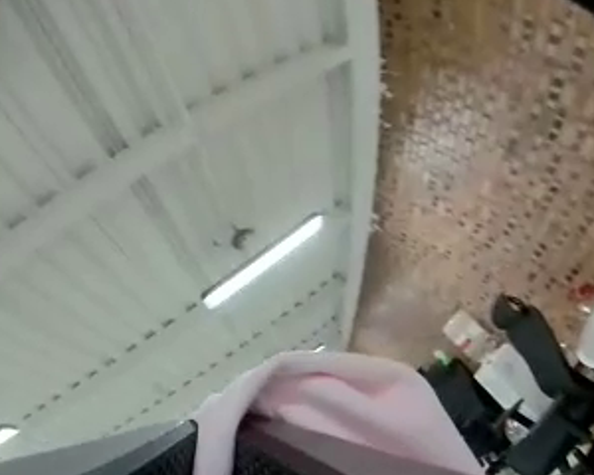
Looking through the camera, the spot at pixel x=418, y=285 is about 3.13 metres away.
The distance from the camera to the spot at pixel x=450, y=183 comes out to 2.14 metres.
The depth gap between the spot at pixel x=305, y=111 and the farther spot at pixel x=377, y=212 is 0.66 metres.
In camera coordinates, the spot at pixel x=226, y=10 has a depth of 1.50 metres.
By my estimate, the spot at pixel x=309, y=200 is 3.14 metres from the camera.
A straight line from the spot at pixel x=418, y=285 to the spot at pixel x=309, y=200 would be 1.42 metres long.
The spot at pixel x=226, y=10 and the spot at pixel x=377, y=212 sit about 2.21 metres from each other.
